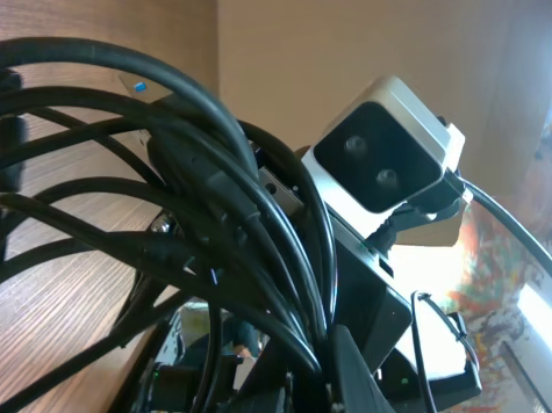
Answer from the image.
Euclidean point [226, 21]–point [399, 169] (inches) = 31.7
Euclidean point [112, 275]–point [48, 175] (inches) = 6.7
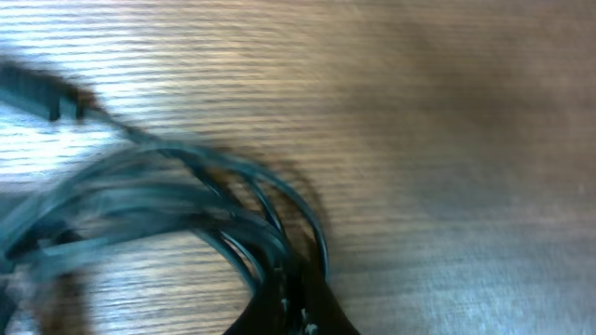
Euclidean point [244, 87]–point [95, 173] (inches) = 2.2
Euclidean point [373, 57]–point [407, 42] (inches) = 0.5
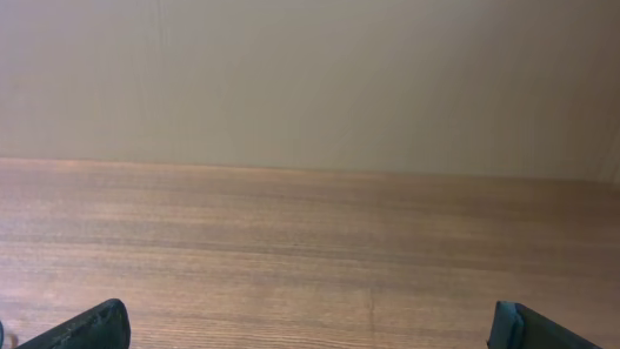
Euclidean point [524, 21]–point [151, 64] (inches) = 21.4
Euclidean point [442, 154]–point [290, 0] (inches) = 13.2
